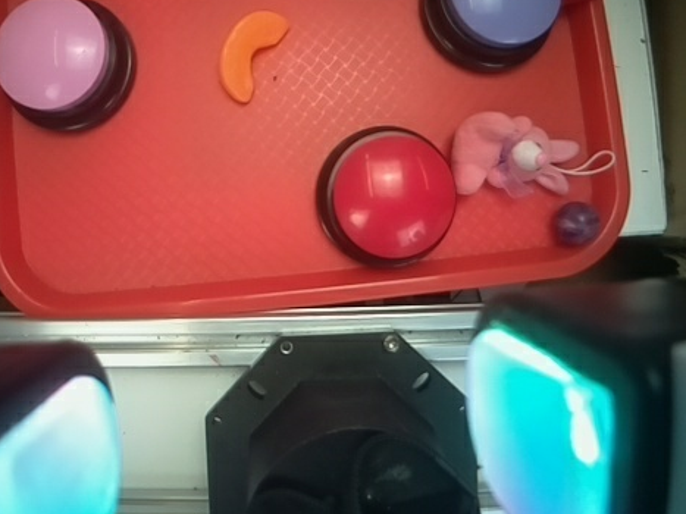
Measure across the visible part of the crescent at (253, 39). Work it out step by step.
Actual size ≈ 5.9 cm
Endpoints: (226, 91), (269, 12)
Size in the image = √((269 - 226)² + (91 - 12)²) = 90 px
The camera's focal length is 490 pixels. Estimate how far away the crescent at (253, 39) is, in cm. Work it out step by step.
Depth = focal length · actual size / size in the image = 490 · 5.9 / 90 = 32.1 cm
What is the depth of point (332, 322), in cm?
30.0
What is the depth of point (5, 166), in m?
0.300
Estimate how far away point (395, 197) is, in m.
0.279
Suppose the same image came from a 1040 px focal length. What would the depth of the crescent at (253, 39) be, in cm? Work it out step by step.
Depth = focal length · actual size / size in the image = 1040 · 5.9 / 90 = 68.2 cm
